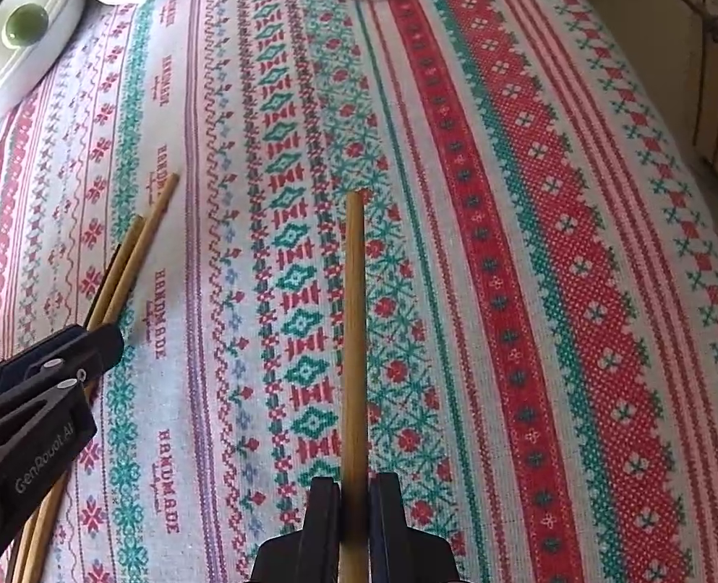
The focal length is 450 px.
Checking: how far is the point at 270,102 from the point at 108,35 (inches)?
8.0 inches
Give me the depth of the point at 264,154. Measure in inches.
8.9 inches
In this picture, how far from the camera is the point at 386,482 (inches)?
4.4 inches
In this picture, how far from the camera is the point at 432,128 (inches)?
7.6 inches
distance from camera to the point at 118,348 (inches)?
8.4 inches
